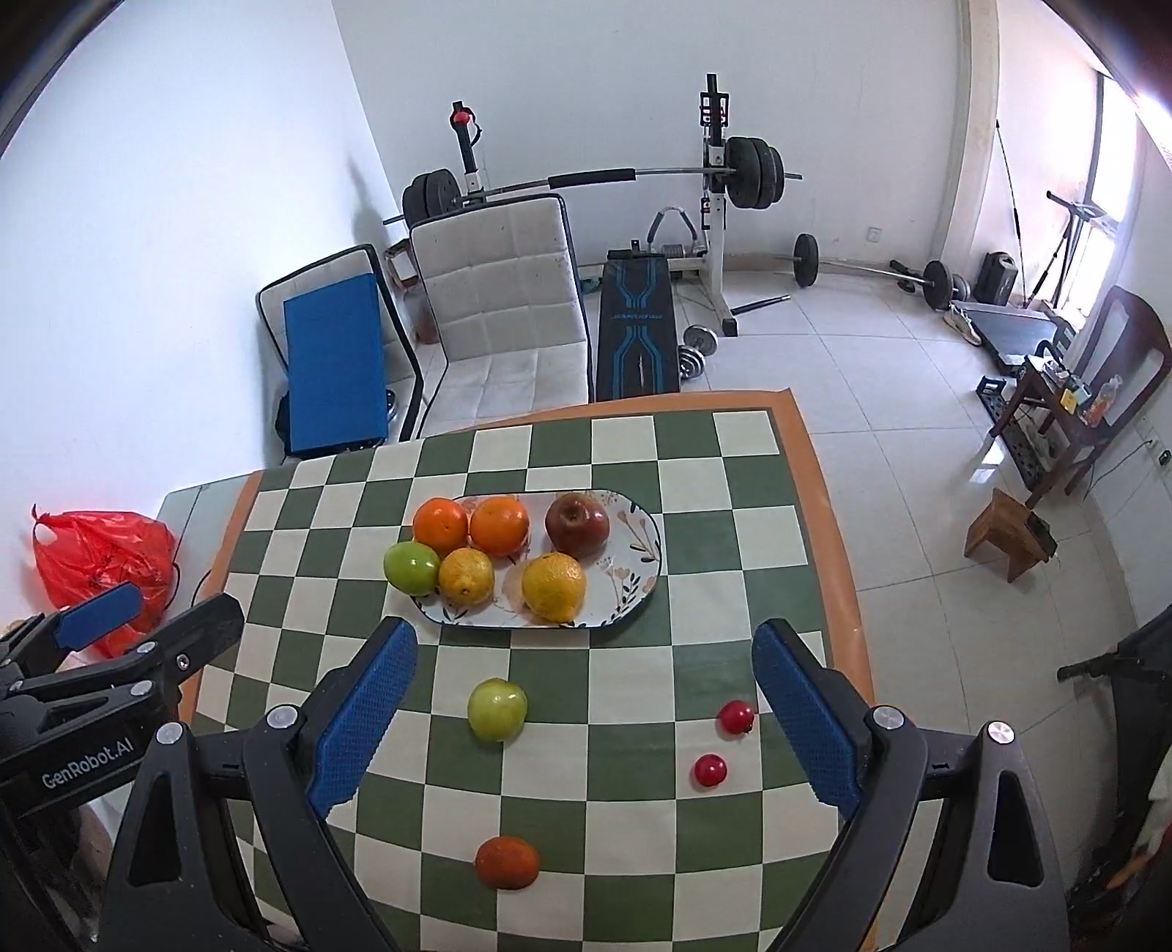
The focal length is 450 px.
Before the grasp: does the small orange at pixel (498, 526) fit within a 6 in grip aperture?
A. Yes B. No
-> A
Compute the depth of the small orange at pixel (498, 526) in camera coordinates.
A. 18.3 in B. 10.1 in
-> A
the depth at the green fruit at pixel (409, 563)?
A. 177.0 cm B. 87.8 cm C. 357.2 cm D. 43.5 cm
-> D
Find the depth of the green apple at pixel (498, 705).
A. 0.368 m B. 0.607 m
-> A
